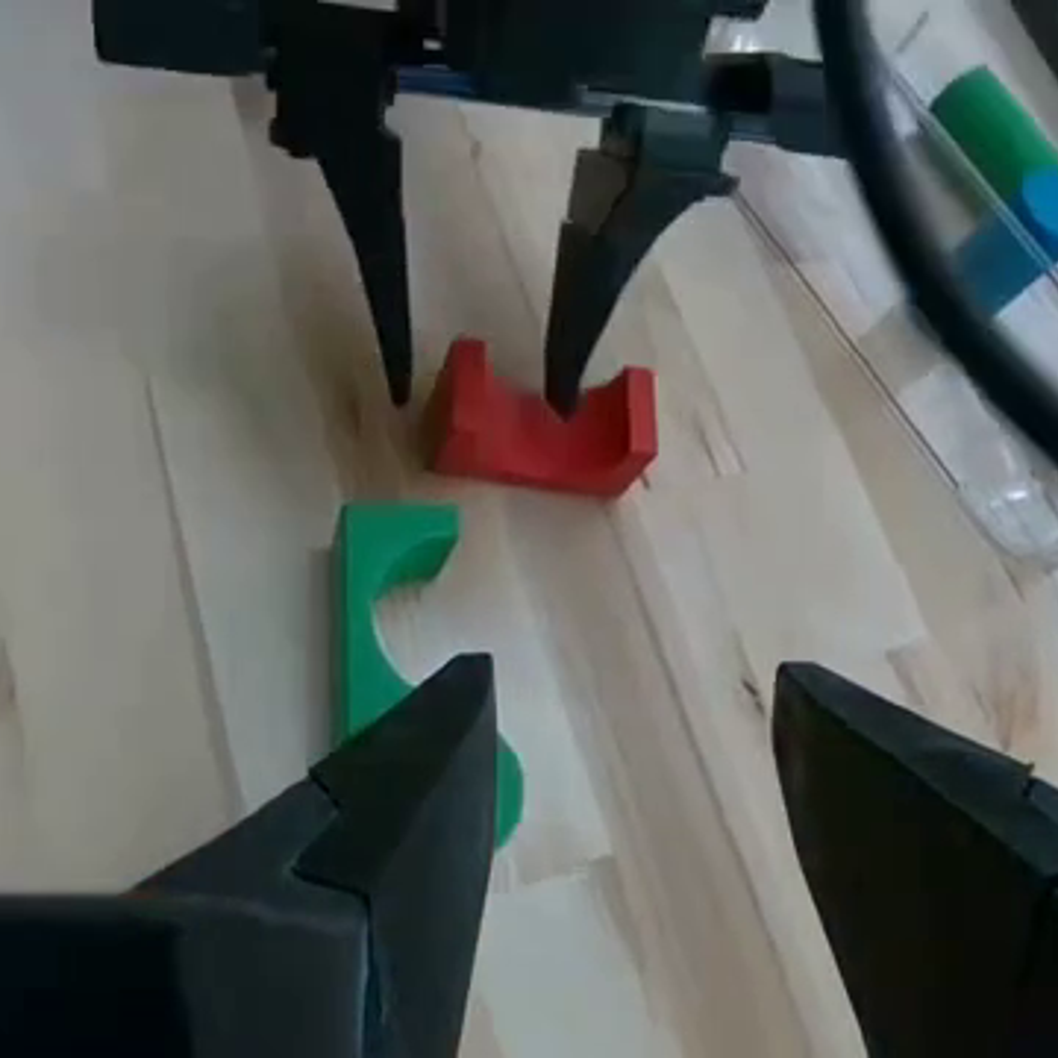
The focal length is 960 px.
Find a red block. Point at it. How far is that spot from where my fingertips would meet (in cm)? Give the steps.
Where the fingertips would meet: at (653, 694), depth ≈ 10.9 cm
Red block: at (542, 433), depth ≈ 27.7 cm
Forward = object depth − fingertip depth = 27.7 − 10.9 = 16.8 cm
Right of the fingertips ≈ -1.6 cm
Down from the fingertips ≈ -4.7 cm
Total distance = √(forward² + right² + down²) = √(16.8² + (-1.6)² + (-4.7)²) = 17.5 cm
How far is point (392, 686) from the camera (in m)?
0.22
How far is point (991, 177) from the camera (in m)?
0.40
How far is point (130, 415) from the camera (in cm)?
25.7
